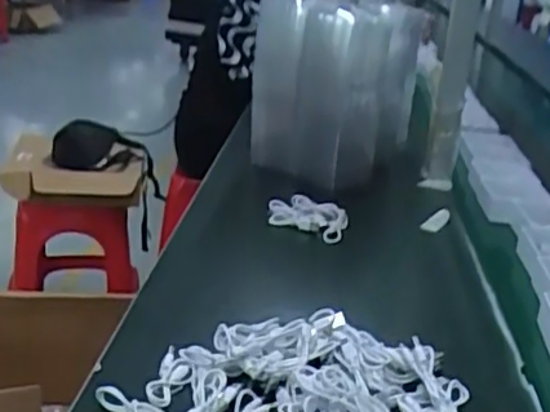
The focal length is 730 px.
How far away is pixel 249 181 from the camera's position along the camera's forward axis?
3.634 feet

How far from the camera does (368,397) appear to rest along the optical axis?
577 mm

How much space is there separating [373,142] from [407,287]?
0.238 m

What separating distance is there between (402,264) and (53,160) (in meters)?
1.218

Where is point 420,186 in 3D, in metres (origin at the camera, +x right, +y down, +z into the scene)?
(0.240, -0.032, 1.205)

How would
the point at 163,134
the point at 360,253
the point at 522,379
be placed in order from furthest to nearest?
the point at 163,134 → the point at 360,253 → the point at 522,379

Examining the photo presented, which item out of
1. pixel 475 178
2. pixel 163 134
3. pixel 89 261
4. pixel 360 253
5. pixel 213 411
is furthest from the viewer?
pixel 163 134

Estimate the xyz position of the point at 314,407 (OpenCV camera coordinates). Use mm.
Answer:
(31, 159, 574)

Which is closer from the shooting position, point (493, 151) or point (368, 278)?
point (368, 278)

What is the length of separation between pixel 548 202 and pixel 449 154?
0.180m

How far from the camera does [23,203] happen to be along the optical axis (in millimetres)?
1735

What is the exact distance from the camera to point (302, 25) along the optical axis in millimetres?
1093

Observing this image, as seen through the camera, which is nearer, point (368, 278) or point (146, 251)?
point (368, 278)

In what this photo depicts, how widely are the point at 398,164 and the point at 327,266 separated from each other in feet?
1.075

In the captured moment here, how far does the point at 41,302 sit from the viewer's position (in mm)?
1670

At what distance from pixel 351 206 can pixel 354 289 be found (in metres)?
0.124

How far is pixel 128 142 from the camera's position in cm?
203.6

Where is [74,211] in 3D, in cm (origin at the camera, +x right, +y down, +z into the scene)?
(-50.4, 1.3, 186.9)

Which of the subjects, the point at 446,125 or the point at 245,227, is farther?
the point at 446,125

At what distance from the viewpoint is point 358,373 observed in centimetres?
60.8

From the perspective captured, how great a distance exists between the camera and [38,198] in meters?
1.697

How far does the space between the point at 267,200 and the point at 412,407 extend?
492 millimetres

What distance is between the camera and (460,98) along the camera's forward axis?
1.188m
